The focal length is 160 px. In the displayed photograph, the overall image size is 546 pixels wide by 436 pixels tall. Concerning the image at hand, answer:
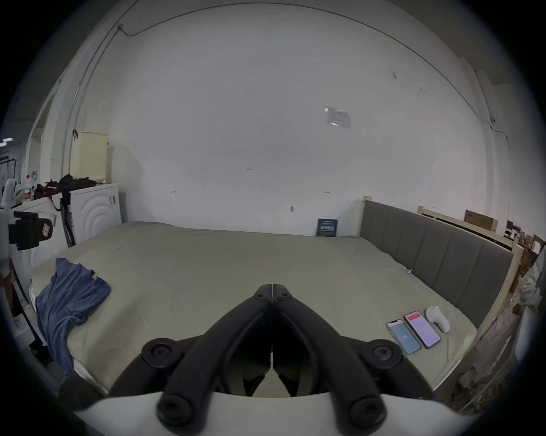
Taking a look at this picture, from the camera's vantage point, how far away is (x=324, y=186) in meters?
1.202

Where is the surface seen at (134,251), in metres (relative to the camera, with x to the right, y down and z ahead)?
(-0.725, 0.176, 0.625)

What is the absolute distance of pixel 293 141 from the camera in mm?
1118

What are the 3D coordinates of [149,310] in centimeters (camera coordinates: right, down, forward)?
(-37.2, 27.9, 33.5)

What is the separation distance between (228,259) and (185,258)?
211 millimetres

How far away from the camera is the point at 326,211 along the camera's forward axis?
124.6 centimetres

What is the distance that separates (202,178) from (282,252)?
2.731 ft

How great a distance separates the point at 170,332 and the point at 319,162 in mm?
1290

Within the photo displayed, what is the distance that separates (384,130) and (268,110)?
3.423 feet

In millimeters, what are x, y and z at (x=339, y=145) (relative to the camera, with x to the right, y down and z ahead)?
(529, -578, 1128)

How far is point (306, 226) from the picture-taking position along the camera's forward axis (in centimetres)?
126.9

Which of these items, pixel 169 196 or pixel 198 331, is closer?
pixel 198 331

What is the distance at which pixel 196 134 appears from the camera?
1075 millimetres

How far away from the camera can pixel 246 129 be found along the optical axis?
1.087 meters

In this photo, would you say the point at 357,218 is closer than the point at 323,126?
No

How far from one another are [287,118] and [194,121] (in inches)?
29.32

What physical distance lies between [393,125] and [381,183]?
1.997 ft

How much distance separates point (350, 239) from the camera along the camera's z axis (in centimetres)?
111.8

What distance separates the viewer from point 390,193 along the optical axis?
1.222m

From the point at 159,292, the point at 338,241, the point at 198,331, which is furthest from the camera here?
the point at 338,241

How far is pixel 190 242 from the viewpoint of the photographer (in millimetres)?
866

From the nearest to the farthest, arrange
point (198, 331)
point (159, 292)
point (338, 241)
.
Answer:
point (198, 331)
point (159, 292)
point (338, 241)

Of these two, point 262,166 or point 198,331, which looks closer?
point 198,331
